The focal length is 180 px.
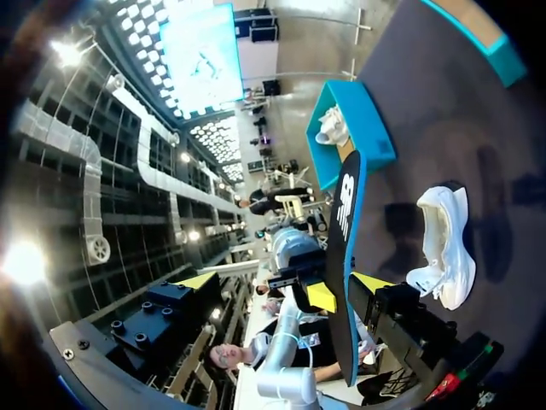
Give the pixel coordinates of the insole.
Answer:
[341,247]

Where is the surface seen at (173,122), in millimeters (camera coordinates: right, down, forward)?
(-4507, -3536, 5623)

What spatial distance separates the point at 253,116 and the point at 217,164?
8.702 feet

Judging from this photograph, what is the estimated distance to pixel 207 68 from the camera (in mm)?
1107

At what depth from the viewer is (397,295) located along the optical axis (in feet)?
0.210

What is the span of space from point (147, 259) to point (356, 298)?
6.245 meters

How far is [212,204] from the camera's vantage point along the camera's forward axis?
7383 millimetres

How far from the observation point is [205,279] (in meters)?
0.090

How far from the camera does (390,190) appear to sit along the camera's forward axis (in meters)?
0.510

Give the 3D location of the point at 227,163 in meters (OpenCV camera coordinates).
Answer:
(-2.570, -2.070, 7.552)

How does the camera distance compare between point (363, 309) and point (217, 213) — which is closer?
point (363, 309)

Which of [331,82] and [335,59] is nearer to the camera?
[331,82]

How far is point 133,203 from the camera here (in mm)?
3953

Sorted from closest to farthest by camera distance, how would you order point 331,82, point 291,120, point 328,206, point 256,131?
point 331,82 → point 328,206 → point 291,120 → point 256,131

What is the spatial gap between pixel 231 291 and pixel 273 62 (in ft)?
28.973

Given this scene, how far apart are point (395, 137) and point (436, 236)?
30.1cm

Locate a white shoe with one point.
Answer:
[328, 126]

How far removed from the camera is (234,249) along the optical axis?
7.488 meters

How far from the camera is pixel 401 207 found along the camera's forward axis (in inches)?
18.56
